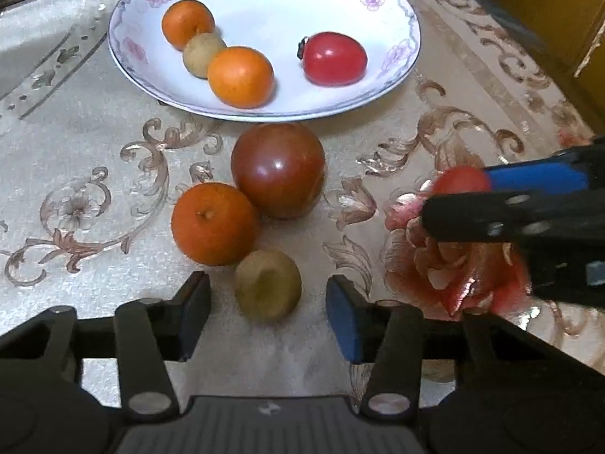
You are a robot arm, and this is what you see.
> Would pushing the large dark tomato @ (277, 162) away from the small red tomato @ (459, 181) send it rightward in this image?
no
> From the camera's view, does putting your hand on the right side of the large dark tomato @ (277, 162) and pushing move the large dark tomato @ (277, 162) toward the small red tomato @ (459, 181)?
no
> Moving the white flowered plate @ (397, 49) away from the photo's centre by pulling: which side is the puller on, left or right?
right
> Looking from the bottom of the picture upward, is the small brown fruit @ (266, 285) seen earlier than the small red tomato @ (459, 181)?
yes
